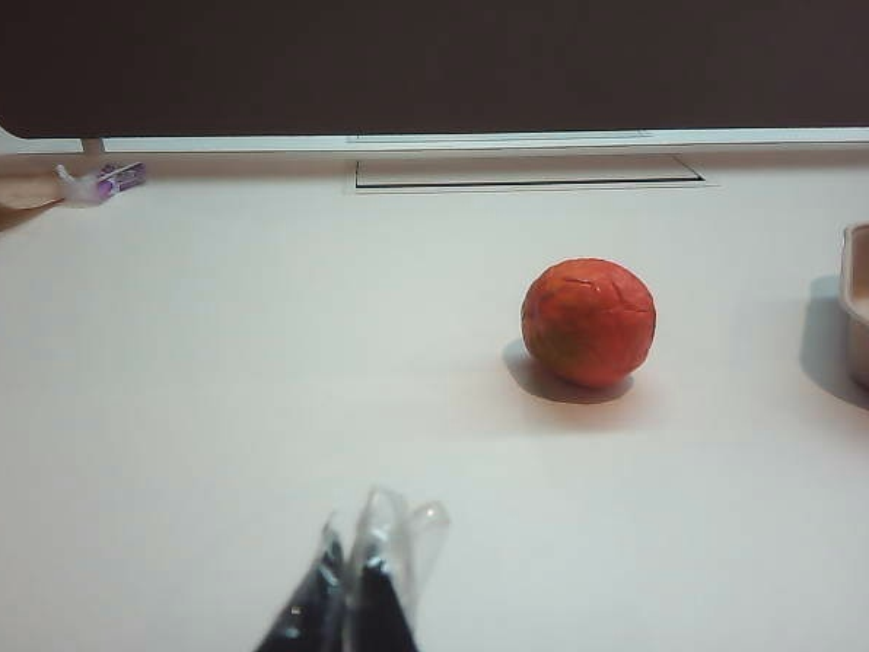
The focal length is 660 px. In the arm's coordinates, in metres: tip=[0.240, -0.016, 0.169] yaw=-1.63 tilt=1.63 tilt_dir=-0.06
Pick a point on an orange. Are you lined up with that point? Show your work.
Orange: at (588, 321)
Where the gripper would land if lowered vertically: below the picture
Error right in the picture ≈ 0.098 m
Error up in the picture ≈ 0.247 m
Picture right, in the arm's axes = (cos(yaw), sin(yaw)) = (cos(-1.63), sin(-1.63)) = (-0.059, -0.998)
Picture up, in the arm's axes = (-sin(yaw), cos(yaw)) = (0.998, -0.059)
Move = error right × picture right + error up × picture up = 0.098 × (-0.059, -0.998) + 0.247 × (0.998, -0.059) = (0.241, -0.112) m
New position = tip + move = (0.240, -0.016) + (0.241, -0.112) = (0.481, -0.128) m
Distance to move = √(0.241² + (-0.112)²) = 0.266 m
Lined up (within 0.02 m)? 0.266 ≥ 0.02, so no
